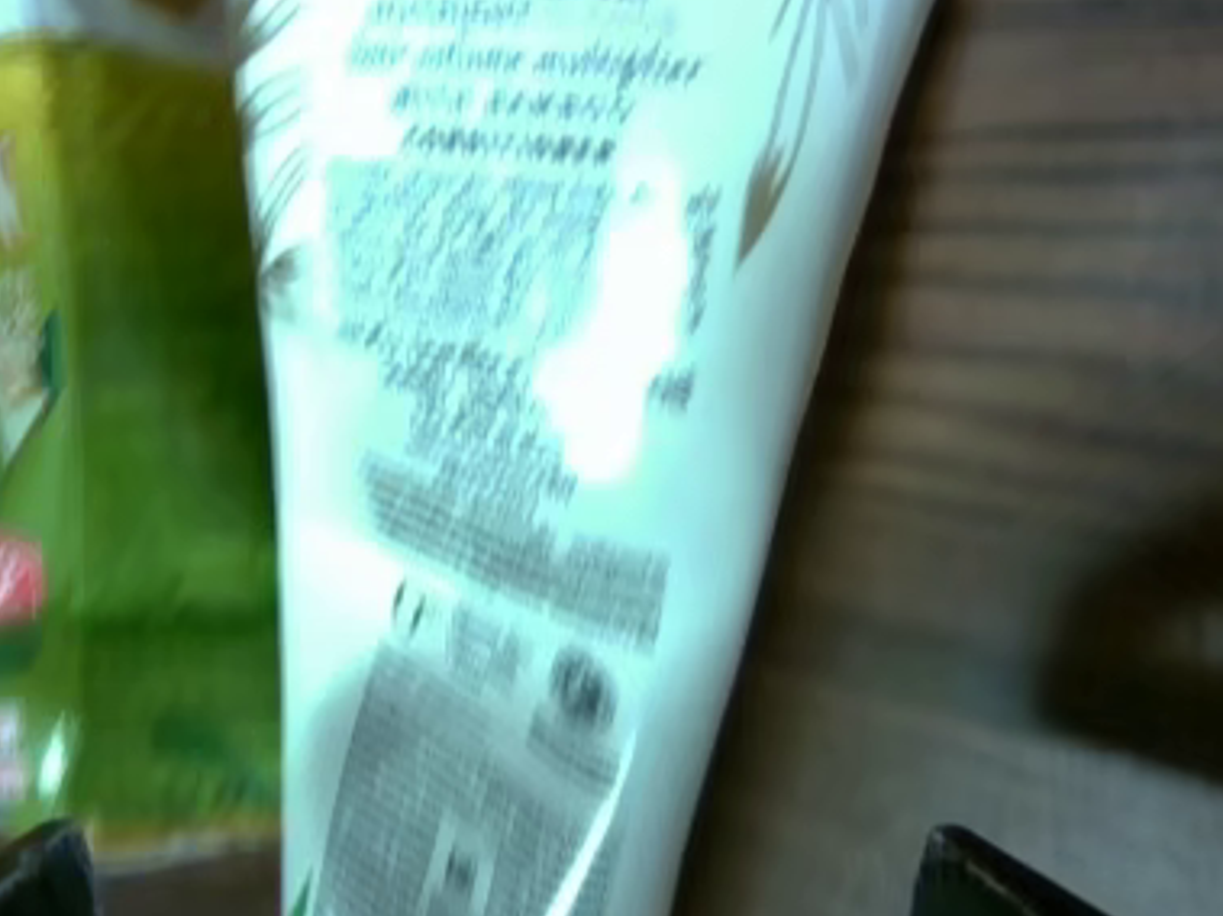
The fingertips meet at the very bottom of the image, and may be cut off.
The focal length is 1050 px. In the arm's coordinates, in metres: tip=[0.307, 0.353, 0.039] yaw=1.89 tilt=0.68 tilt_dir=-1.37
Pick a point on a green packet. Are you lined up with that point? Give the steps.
Green packet: at (66, 211)
Going straight down, the gripper lands at: (590, 802)
Offset right in the image ~ -0.072 m
Offset up in the image ~ 0.054 m
Image right, in the arm's axes = (cos(yaw), sin(yaw)) = (cos(1.89), sin(1.89)) = (-0.314, 0.949)
Image up, in the arm's axes = (-sin(yaw), cos(yaw)) = (-0.949, -0.314)
Move = offset right * image right + offset up * image up = -0.072 * (-0.314, 0.949) + 0.054 * (-0.949, -0.314) = (-0.029, -0.085) m
Goal = tip + move = (0.307, 0.353) + (-0.029, -0.085) = (0.278, 0.268) m
Length of the move = sqrt((-0.029)**2 + (-0.085)**2) = 0.090 m
Lined up (within 0.02 m)? 0.090 >= 0.02, so no
